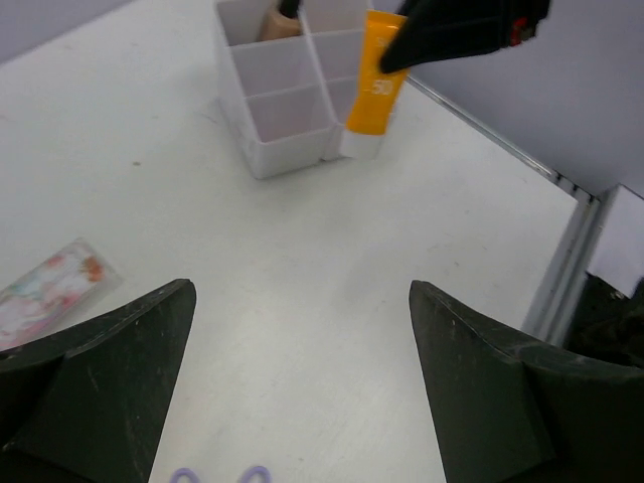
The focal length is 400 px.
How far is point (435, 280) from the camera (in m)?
0.479
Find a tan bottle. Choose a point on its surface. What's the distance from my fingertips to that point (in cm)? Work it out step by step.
Where the fingertips would meet: pixel (300, 290), depth ≈ 14.9 cm
Tan bottle: pixel (280, 22), depth ≈ 43.3 cm
Ahead = object depth - fingertip depth = 43.3 - 14.9 = 28.4 cm
Right of the fingertips ≈ -3.2 cm
Down from the fingertips ≈ -26.3 cm
Total distance = sqrt(ahead^2 + right^2 + down^2) = sqrt(28.4^2 + (-3.2)^2 + (-26.3)^2) = 38.8 cm
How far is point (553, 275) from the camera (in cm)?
52.1
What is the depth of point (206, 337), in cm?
39.7
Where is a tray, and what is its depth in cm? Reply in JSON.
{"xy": [292, 156], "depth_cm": 46.9}
